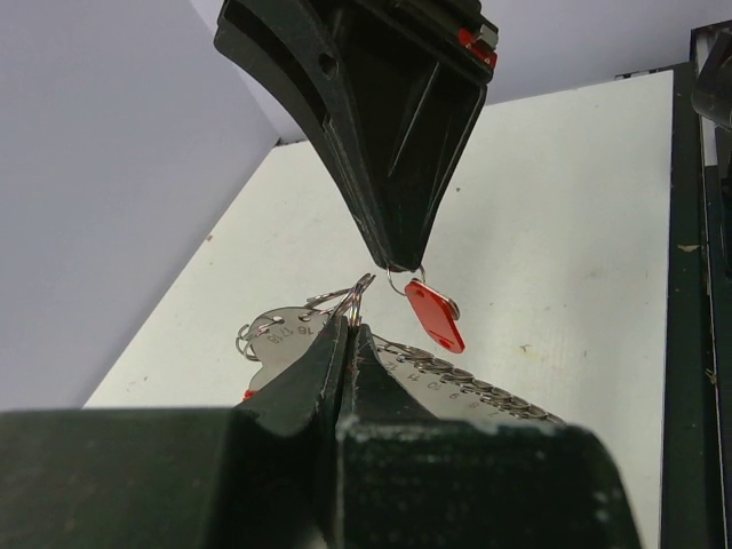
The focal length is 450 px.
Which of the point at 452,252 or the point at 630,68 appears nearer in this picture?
the point at 452,252

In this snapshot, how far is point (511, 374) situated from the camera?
1.288 feet

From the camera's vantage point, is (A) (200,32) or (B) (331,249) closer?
(B) (331,249)

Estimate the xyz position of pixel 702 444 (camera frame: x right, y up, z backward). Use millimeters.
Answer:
(231, -112, -303)

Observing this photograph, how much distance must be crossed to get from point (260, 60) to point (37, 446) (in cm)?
17.5

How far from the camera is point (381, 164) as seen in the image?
6.48 inches

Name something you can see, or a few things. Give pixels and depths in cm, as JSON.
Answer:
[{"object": "key", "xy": [435, 317], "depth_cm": 18.8}]

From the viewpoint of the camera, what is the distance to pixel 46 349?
0.627 meters

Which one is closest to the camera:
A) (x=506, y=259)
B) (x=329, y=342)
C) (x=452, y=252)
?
(x=329, y=342)

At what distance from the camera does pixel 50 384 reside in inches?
24.89

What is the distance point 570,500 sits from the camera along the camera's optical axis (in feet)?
0.098

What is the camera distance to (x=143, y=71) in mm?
728

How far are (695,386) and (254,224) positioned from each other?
64.3 cm

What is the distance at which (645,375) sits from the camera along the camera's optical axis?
1.128 feet

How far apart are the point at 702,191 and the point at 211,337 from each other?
59.7 cm

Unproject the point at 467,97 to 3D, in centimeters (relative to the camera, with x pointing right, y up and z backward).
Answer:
(4.1, 7.2, -17.7)

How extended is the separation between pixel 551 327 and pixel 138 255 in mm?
638

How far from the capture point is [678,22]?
0.570 metres
